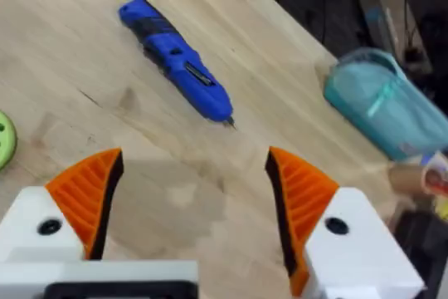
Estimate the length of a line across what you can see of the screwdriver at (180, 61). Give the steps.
Physical span ~ 5.4 cm
Opposite edges: (165, 75), (194, 49)
Apparent span = sqrt((194 - 165)**2 + (75 - 49)**2) = 39 px
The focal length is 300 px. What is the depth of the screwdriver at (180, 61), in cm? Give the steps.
Distance = focal length * physical span / apparent span = 300 * 5.4 / 39 = 41.5 cm
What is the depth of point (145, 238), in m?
0.42
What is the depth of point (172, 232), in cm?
42.9
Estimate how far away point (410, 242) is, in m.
0.52
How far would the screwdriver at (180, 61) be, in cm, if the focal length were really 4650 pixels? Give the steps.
Distance = focal length * physical span / apparent span = 4650 * 5.4 / 39 = 643.8 cm
